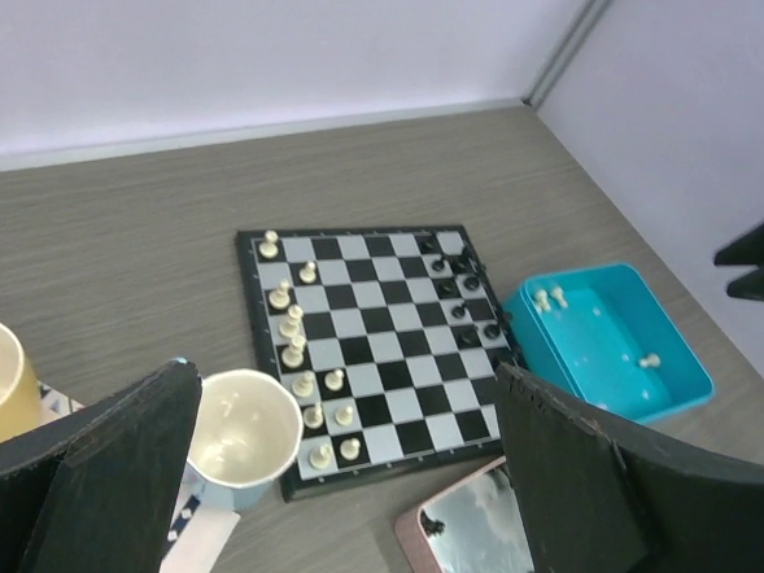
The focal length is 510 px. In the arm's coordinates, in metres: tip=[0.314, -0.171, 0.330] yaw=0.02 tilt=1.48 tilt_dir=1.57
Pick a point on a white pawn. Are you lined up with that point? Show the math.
White pawn: pixel (288, 327)
Spot straight below the gripper: (247, 556)
Gap right in the image ≈ 0.013 m
Gap up in the image ≈ 0.197 m
Image right, in the arm's axes = (cos(yaw), sin(yaw)) = (cos(0.02), sin(0.02)) = (1.000, 0.020)
Image up, in the arm's axes = (-sin(yaw), cos(yaw)) = (-0.020, 1.000)
Move = gap right × image right + gap up × image up = 0.013 × (1.000, 0.020) + 0.197 × (-0.020, 1.000) = (0.009, 0.197) m
New position = tip + move = (0.314, -0.171) + (0.009, 0.197) = (0.323, 0.026) m
Length of the move = √(0.009² + 0.197²) = 0.197 m
Lined up (within 0.02 m)? 0.197 ≥ 0.02, so no
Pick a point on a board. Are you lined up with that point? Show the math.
Board: pixel (380, 323)
Spot straight below the gripper: (247, 556)
Gap right in the image ≈ 0.107 m
Gap up in the image ≈ 0.223 m
Image right, in the arm's axes = (cos(yaw), sin(yaw)) = (cos(0.02), sin(0.02)) = (1.000, 0.020)
Image up, in the arm's axes = (-sin(yaw), cos(yaw)) = (-0.020, 1.000)
Move = gap right × image right + gap up × image up = 0.107 × (1.000, 0.020) + 0.223 × (-0.020, 1.000) = (0.103, 0.225) m
New position = tip + move = (0.314, -0.171) + (0.103, 0.225) = (0.417, 0.054) m
Length of the move = √(0.103² + 0.225²) = 0.247 m
Lined up (within 0.02 m)? 0.247 ≥ 0.02, so no
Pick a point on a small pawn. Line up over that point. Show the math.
Small pawn: pixel (309, 271)
Spot straight below the gripper: (247, 556)
Gap right in the image ≈ 0.028 m
Gap up in the image ≈ 0.265 m
Image right, in the arm's axes = (cos(yaw), sin(yaw)) = (cos(0.02), sin(0.02)) = (1.000, 0.020)
Image up, in the arm's axes = (-sin(yaw), cos(yaw)) = (-0.020, 1.000)
Move = gap right × image right + gap up × image up = 0.028 × (1.000, 0.020) + 0.265 × (-0.020, 1.000) = (0.023, 0.266) m
New position = tip + move = (0.314, -0.171) + (0.023, 0.266) = (0.337, 0.095) m
Length of the move = √(0.023² + 0.266²) = 0.267 m
Lined up before the move (within 0.02 m)? 0.267 ≥ 0.02, so no
